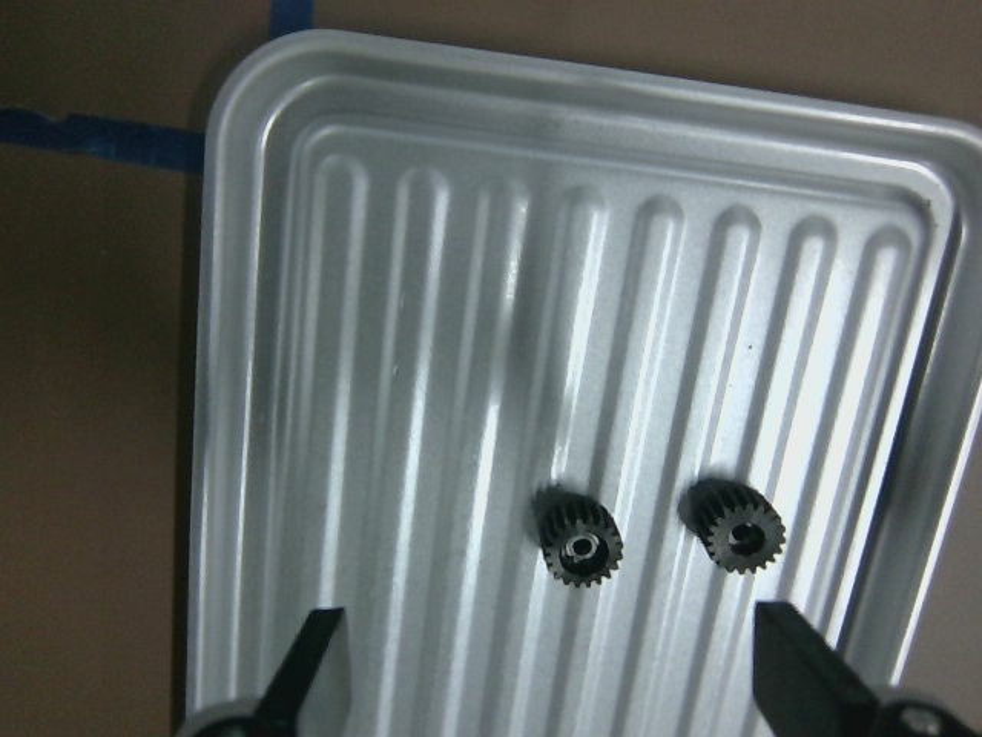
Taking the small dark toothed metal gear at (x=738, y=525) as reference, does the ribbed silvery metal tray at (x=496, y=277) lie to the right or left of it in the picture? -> left
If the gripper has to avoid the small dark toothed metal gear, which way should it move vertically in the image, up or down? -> down
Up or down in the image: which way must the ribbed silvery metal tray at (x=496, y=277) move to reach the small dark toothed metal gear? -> down
